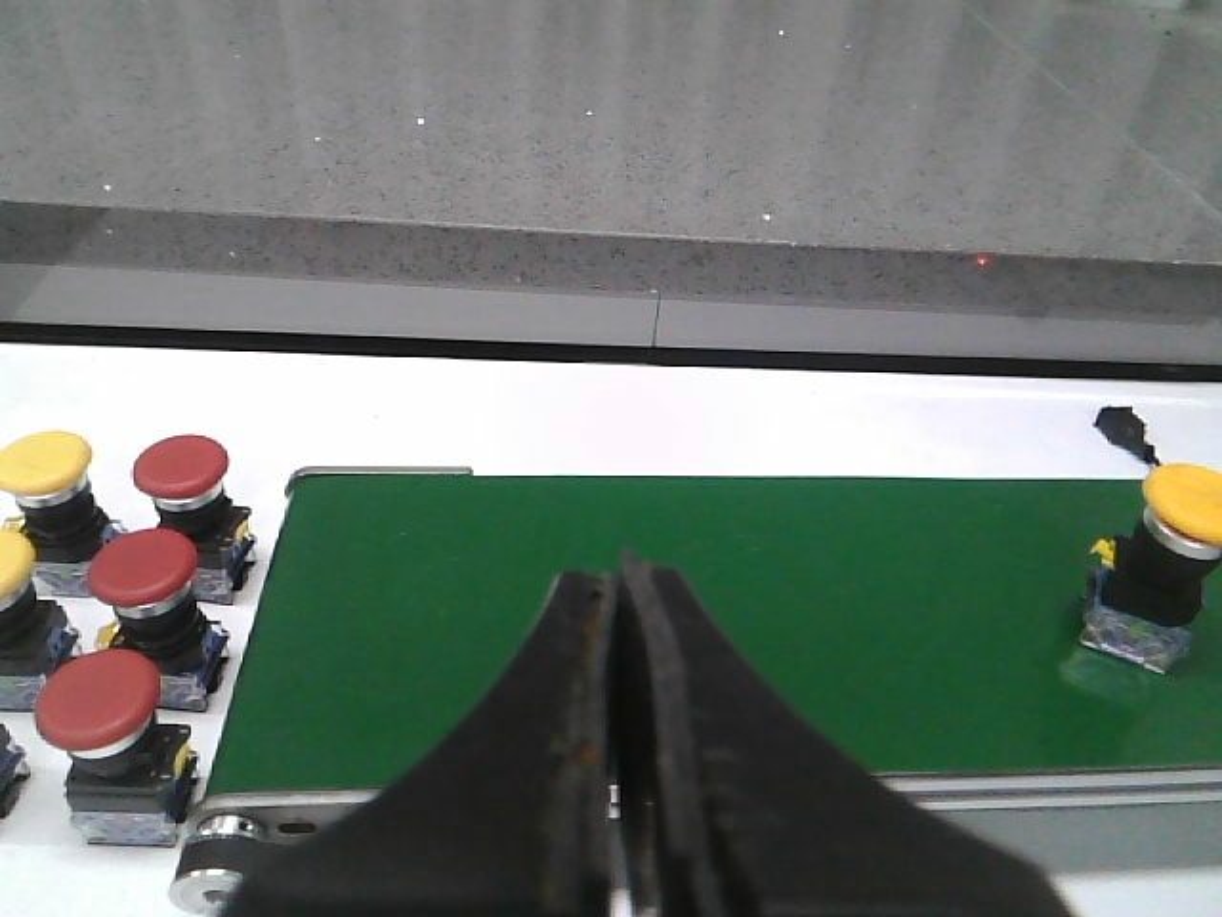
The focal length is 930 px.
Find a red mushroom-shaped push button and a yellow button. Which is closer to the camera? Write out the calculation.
Red mushroom-shaped push button: at (96, 707), depth ≈ 31.0 cm
Yellow button: at (14, 545), depth ≈ 36.0 cm
Compare the depths: 31.0 < 36.0
Closer: red mushroom-shaped push button
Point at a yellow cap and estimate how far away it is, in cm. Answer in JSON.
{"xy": [44, 463], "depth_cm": 39.8}
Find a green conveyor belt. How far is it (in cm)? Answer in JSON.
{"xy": [905, 610], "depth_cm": 37.5}
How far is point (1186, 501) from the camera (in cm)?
33.9
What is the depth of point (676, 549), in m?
0.394
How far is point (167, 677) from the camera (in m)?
0.379
